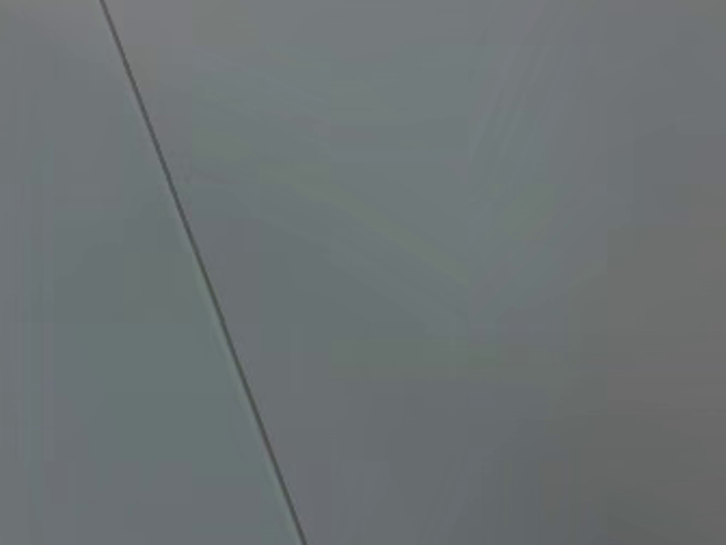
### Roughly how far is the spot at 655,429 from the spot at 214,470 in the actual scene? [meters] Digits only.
0.263

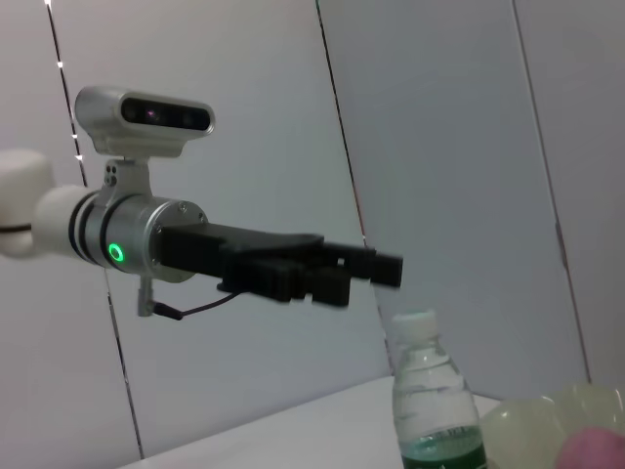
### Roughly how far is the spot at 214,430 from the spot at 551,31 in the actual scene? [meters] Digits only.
0.675

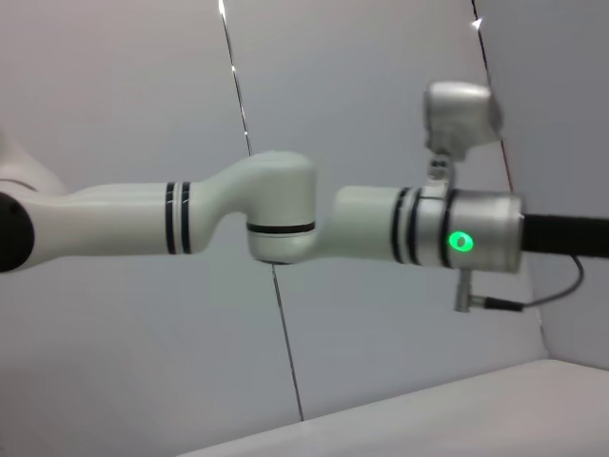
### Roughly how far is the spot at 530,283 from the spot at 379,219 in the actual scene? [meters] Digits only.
0.570

